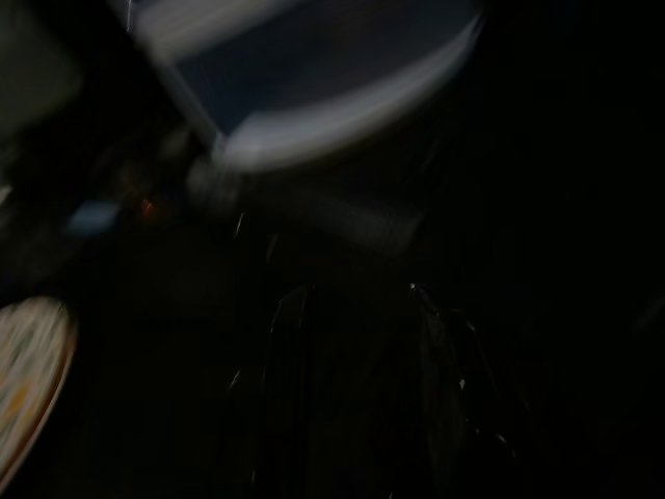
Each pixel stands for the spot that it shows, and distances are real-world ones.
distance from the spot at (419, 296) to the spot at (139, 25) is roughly 294 millimeters
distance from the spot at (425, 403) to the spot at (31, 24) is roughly 485 millimeters
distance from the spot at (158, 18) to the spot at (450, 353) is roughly 304 millimeters
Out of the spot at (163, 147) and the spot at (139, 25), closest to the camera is the spot at (139, 25).
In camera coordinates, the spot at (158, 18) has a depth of 279 millimeters.
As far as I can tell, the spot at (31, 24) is 379 millimeters from the camera.
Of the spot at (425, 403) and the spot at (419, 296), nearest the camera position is the spot at (425, 403).
